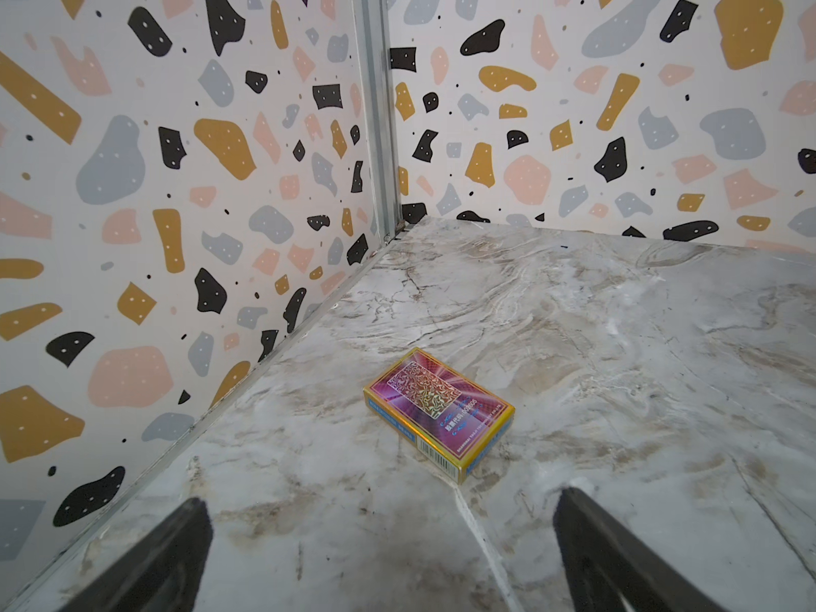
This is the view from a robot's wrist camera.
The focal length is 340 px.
distance from fingertips to the purple patterned card box @ [438, 411] ... 14.1 centimetres
